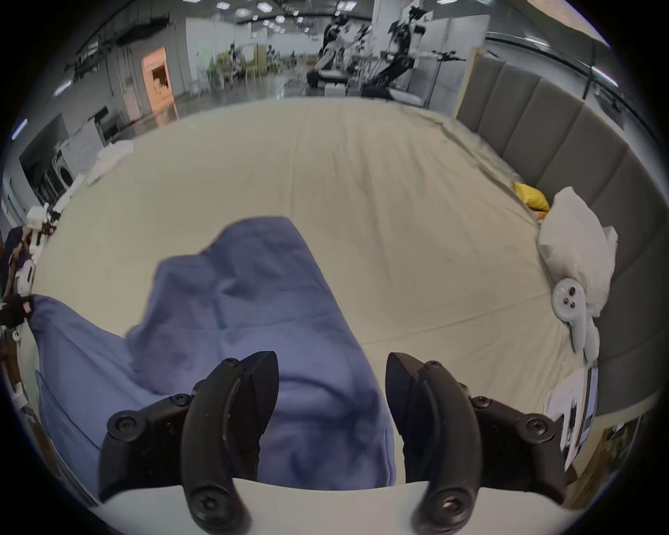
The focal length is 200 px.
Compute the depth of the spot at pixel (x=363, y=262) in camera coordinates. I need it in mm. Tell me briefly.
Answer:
The spot at pixel (x=363, y=262) sits about 178 mm away.
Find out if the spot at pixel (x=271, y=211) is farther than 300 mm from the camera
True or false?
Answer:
False
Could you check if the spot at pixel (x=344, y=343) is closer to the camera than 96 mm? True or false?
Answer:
False
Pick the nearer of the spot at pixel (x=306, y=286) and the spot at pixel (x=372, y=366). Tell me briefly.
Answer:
The spot at pixel (x=372, y=366) is the nearer one.
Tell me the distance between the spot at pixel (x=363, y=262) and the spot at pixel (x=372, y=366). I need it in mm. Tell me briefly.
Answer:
Roughly 89 mm.
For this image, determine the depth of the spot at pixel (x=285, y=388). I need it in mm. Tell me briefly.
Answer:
The spot at pixel (x=285, y=388) sits about 155 mm away.
